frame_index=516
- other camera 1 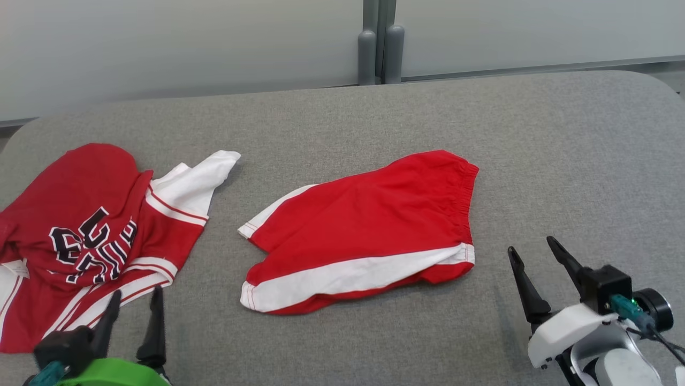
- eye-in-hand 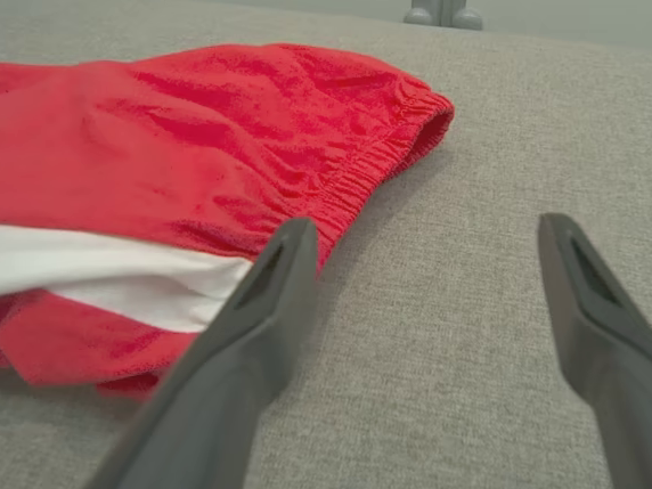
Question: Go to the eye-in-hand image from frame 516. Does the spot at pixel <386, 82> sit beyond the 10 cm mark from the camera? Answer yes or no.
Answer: yes

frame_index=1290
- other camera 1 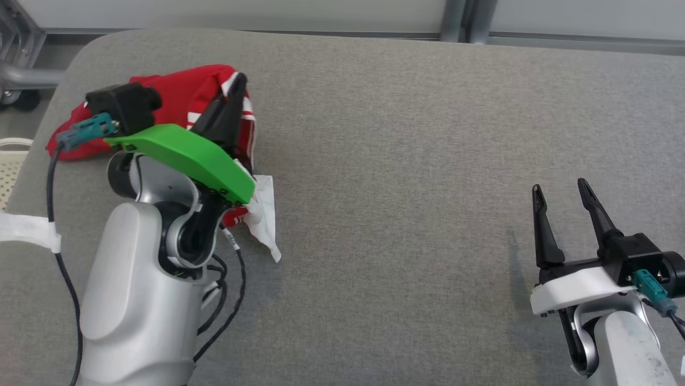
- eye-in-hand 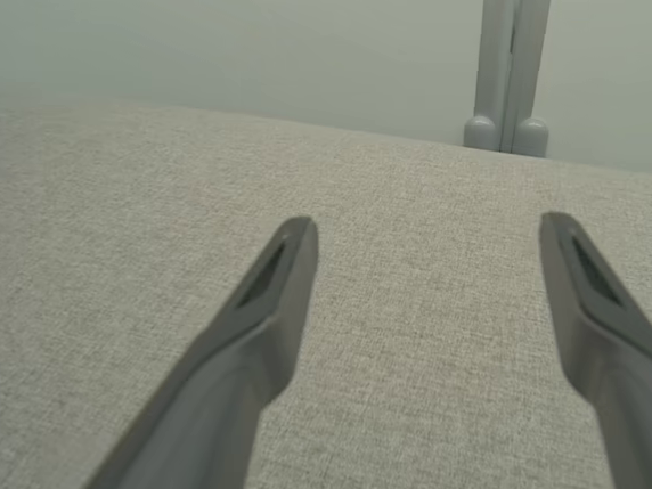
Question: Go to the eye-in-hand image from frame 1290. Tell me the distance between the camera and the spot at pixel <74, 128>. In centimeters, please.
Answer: Roughly 39.5 cm from the viewpoint.

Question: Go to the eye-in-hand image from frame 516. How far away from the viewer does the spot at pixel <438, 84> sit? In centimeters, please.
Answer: Approximately 31.7 cm.

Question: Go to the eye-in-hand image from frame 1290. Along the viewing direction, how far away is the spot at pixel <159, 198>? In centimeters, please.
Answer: I'd say 30.9 cm.

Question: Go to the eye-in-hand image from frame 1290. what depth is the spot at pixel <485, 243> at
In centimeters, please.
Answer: Its depth is about 26.6 cm.

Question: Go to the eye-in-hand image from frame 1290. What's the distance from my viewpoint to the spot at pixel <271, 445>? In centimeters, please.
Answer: 19.1 cm from the camera.

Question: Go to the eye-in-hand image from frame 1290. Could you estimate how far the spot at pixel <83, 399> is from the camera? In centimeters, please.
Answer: 21.1 cm from the camera.

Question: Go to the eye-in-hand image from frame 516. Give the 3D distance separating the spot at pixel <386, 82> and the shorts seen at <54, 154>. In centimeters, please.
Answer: About 13.7 cm.

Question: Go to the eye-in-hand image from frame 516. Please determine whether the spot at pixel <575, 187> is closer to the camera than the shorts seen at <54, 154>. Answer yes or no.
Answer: no

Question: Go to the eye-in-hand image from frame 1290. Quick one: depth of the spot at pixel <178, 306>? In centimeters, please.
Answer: Looks like 24.3 cm.

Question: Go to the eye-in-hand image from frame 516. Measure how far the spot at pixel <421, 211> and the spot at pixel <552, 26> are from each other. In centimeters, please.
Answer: Straight line: 56.9 cm.

